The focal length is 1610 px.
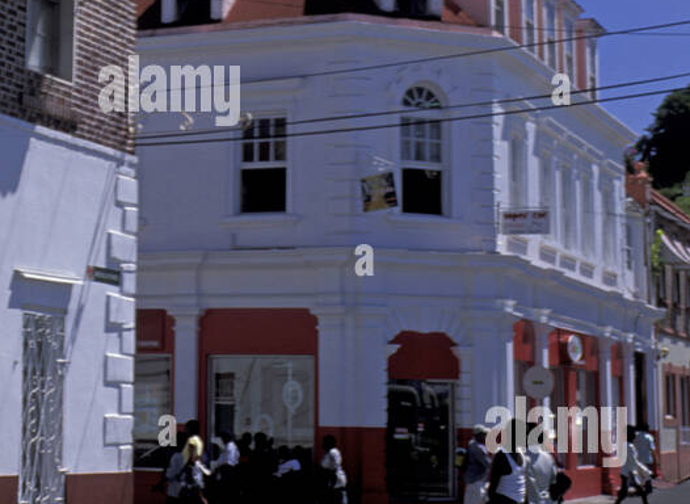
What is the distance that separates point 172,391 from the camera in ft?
101

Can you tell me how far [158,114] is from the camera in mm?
32145

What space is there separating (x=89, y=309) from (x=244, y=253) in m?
14.0

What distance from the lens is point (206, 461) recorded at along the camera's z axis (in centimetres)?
2967

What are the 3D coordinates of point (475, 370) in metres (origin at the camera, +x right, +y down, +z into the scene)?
(2.41, 2.20, 30.74)

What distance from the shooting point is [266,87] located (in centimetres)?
3087

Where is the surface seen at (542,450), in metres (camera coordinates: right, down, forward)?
(1.83, 1.85, 15.56)

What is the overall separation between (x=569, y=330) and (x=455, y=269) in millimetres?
6060

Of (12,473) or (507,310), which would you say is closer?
(12,473)

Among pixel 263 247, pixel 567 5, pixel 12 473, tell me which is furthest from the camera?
pixel 567 5

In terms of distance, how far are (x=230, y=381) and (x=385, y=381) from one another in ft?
9.91

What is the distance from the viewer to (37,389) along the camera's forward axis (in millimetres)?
15512

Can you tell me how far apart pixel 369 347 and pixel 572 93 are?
8.14m

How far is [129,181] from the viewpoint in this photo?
1744 cm

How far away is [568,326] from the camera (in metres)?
35.9

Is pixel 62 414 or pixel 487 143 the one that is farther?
pixel 487 143

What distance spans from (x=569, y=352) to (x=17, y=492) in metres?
21.5

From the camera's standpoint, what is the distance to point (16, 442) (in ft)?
49.1

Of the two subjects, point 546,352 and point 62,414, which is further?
point 546,352

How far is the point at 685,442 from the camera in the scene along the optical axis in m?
50.4

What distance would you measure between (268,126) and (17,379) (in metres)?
16.6

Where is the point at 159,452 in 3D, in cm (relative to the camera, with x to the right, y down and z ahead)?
(-346, 373, 3009)

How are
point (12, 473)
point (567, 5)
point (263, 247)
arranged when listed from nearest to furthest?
1. point (12, 473)
2. point (263, 247)
3. point (567, 5)
